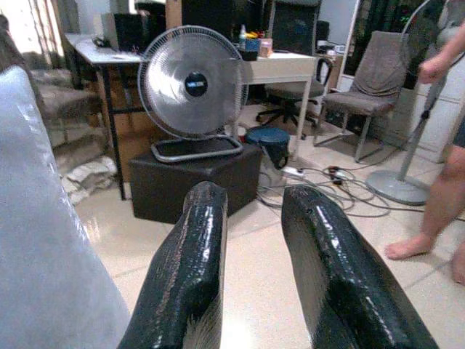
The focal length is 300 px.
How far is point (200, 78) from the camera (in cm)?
109.2
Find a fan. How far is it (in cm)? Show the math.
Location: (192, 91)
Edges: (141, 99), (245, 84)
Span in pixels = √((245 − 141)² + (99 − 84)²) = 105 px
True span ≈ 40.0 cm
Distance from the camera = focal length × true span / span in pixels = 300 × 40.0 / 105 = 114.3 cm
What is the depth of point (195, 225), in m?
0.07
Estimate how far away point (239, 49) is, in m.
1.25
